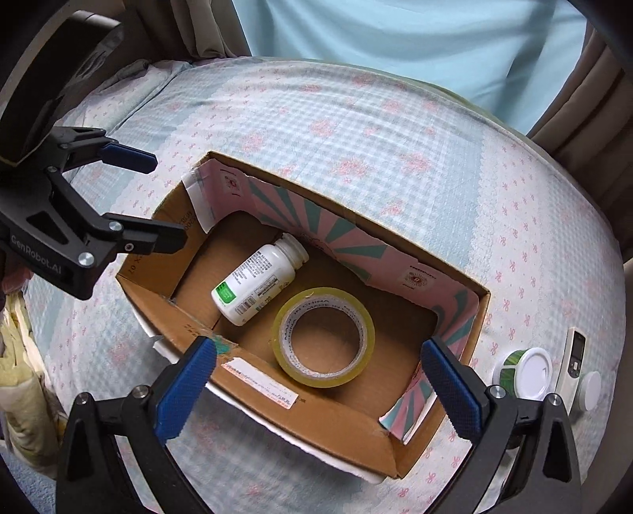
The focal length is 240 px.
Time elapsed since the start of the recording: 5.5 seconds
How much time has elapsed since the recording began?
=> 5.5 seconds
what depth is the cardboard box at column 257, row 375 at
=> About 0.192 m from the camera.
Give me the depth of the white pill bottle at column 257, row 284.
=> It's 0.232 m away.
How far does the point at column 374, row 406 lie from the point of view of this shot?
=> The point at column 374, row 406 sits about 0.222 m away.
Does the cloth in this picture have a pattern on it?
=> Yes, the cloth has a printed pattern.
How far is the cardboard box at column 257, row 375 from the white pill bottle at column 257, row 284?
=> Approximately 0.087 m.
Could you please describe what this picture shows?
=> The picture shows an open cardboard box holding a white bottle and a roll of tape on a patterned cloth, with black and blue robotic grippers around it and a few small items to the right.
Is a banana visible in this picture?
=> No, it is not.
